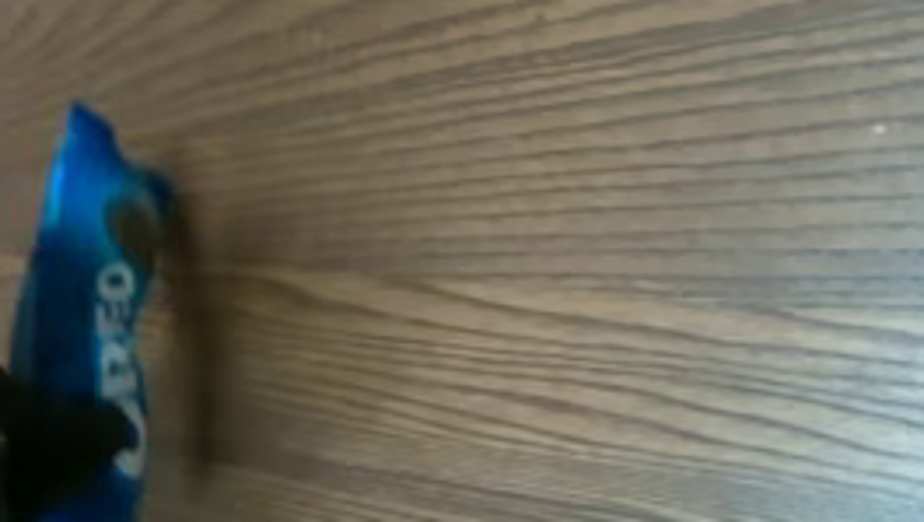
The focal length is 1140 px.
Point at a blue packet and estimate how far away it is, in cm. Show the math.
Location: (106, 204)
Edges: (17, 335), (135, 347)
Size in the image = √((135 − 17)² + (347 − 335)²) = 119 px
Physical size ≈ 4.1 cm
Distance from the camera = focal length × physical size ÷ size in the image = 1140 × 4.1 ÷ 119 = 39.3 cm
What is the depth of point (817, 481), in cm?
35.6
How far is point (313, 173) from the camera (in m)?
0.462
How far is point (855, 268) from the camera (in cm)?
36.0
